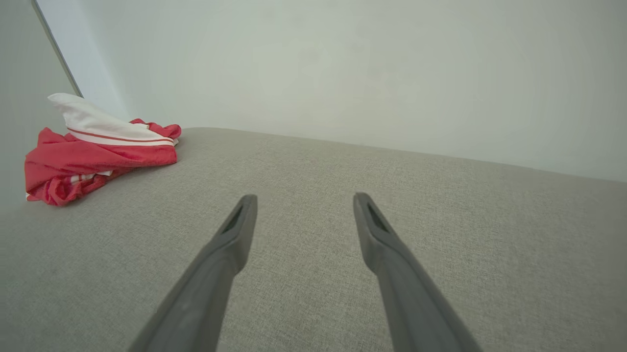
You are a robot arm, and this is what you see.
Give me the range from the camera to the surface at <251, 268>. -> About 21.2 cm.
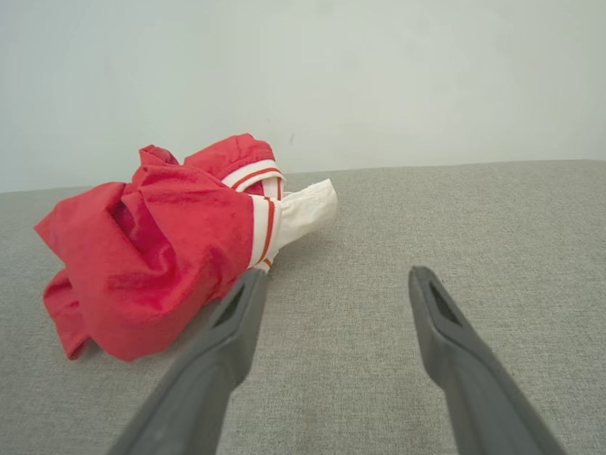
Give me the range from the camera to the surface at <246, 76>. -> About 59.3 cm.
